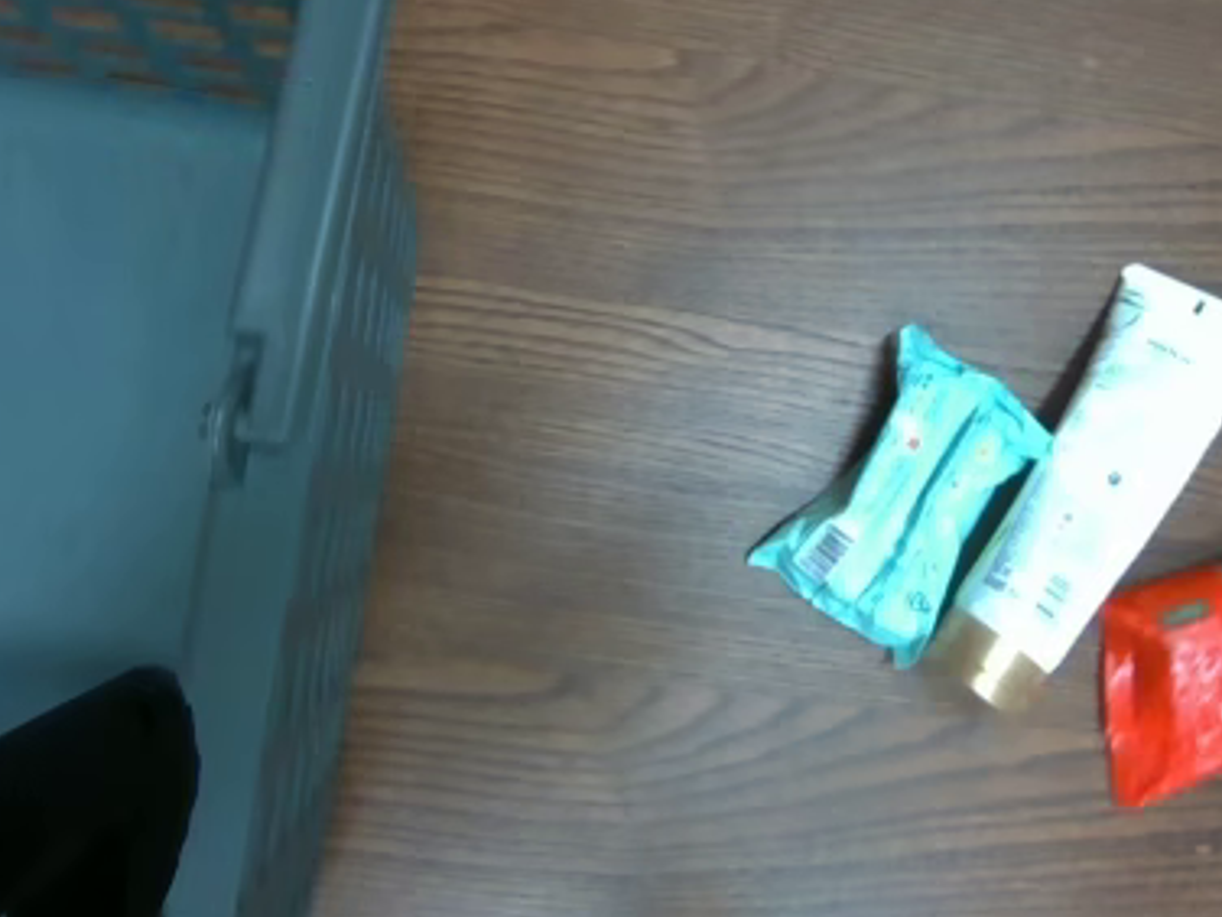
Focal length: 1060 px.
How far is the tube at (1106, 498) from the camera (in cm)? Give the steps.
Real size ≈ 20.4 cm
Endpoints: (1000, 707), (1210, 296)
Size in the image = √((1210 - 1000)² + (707 - 296)²) = 462 px
Distance = focal length · real size / size in the image = 1060 · 20.4 / 462 = 46.8 cm
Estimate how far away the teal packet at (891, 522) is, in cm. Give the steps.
Real size ≈ 12.2 cm
Endpoints: (829, 615), (989, 378)
Size in the image = √((989 - 829)² + (615 - 378)²) = 286 px
Distance = focal length · real size / size in the image = 1060 · 12.2 / 286 = 45.2 cm
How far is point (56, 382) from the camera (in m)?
0.44
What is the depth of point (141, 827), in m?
0.09
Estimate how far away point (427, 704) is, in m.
0.45
